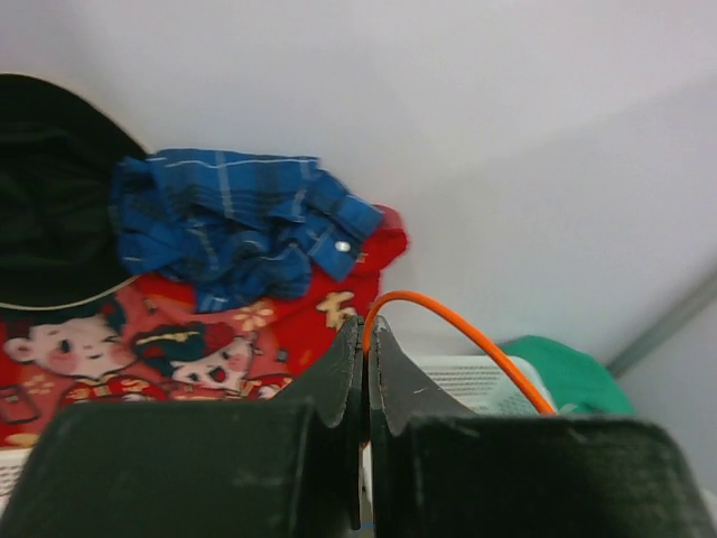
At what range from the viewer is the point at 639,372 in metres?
0.920

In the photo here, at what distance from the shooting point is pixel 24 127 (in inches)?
18.83

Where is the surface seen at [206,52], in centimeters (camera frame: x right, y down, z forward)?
(-18.1, -25.0, 49.9)

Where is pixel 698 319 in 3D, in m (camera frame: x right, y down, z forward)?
(0.635, 0.096, 0.823)

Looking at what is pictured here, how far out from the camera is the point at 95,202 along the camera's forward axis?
528 mm

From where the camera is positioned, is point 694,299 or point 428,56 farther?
point 694,299

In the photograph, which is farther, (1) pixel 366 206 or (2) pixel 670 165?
(2) pixel 670 165

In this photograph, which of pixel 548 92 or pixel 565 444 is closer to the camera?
pixel 565 444

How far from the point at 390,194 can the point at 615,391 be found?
55.8cm

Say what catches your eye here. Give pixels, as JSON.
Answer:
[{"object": "orange cable", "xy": [471, 334]}]

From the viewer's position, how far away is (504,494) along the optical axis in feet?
0.098

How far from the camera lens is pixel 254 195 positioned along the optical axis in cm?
53.3

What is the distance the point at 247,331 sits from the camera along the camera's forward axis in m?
0.533

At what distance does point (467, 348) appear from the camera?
909mm

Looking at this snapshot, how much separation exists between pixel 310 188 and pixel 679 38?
49.0 centimetres

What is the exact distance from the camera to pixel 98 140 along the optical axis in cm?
52.7

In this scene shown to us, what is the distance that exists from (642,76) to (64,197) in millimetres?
735

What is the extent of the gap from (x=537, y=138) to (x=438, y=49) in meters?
0.191
